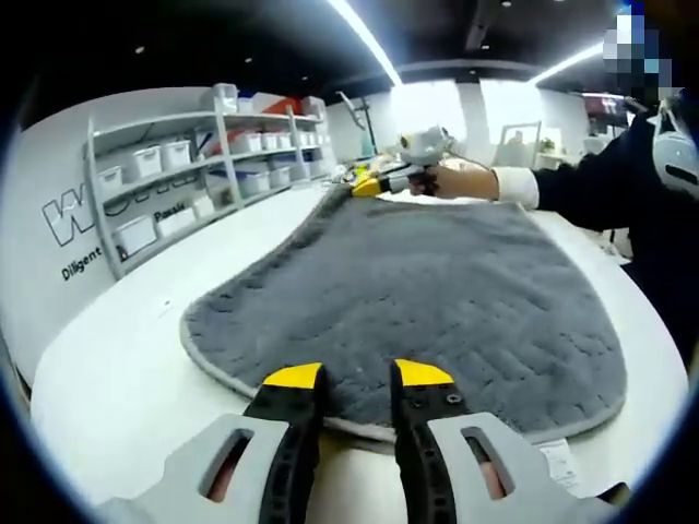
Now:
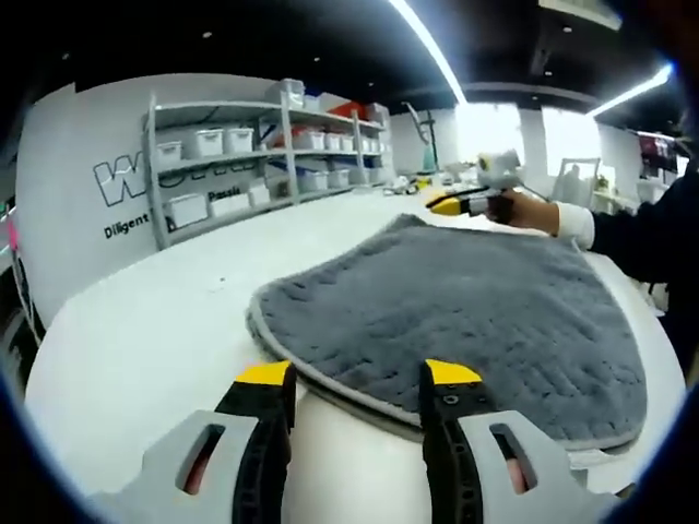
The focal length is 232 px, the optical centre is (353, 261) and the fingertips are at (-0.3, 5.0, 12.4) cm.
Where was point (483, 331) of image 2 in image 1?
[413, 316]
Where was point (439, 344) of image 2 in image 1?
[364, 338]
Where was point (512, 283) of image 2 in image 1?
[449, 257]
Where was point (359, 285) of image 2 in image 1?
[289, 283]
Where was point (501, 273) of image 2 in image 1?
[437, 248]
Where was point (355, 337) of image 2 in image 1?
[277, 343]
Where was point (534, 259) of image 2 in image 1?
[473, 228]
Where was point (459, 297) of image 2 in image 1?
[390, 281]
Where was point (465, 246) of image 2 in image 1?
[399, 223]
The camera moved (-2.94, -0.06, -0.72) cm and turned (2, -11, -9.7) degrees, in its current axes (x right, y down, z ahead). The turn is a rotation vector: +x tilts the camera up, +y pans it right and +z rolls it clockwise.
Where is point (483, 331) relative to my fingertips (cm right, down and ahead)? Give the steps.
Same point in image 1: (413, 316)
Lens distortion: too large to triangulate
Depth by eye ≈ 13.7 cm
Right of the camera ≈ 9.0 cm
Down from the camera ≈ 4.9 cm
From the fingertips = (right, down, depth) - fingertips = (9.0, 4.9, 13.7) - (-0.3, 5.0, 12.4) = (9.3, -0.1, 1.3) cm
Would closing now pinch that exact spot? no
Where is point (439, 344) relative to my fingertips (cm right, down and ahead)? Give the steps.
Same point in image 1: (364, 338)
Lens distortion: too large to triangulate
Depth by eye ≈ 13.5 cm
Right of the camera ≈ 5.5 cm
Down from the camera ≈ 5.4 cm
From the fingertips = (right, down, depth) - fingertips = (5.5, 5.4, 13.5) - (-0.3, 5.0, 12.4) = (5.8, 0.4, 1.1) cm
Would closing now pinch that exact spot? no
